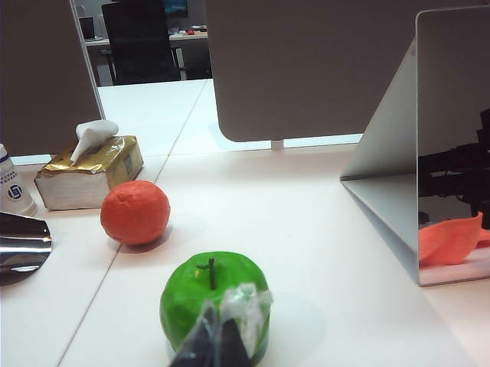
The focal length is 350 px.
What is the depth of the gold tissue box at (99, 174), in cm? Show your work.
Actual size ≈ 15.8 cm
Opposite edges: (38, 191), (143, 162)
Size in pixels = √((143 - 38)² + (191 - 162)²) = 109 px
Distance = focal length · actual size / size in pixels = 350 · 15.8 / 109 = 50.7 cm
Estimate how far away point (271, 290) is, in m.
0.33
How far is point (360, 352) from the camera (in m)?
0.26
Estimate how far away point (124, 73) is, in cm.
309.8
